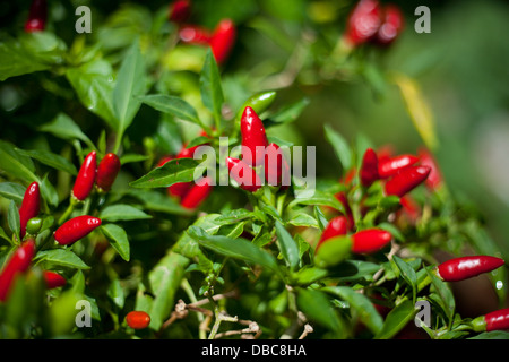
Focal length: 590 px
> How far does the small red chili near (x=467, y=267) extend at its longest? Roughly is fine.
3 centimetres
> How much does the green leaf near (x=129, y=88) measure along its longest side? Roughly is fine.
4 centimetres
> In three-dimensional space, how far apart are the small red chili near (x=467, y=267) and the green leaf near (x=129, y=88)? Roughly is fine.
16 centimetres
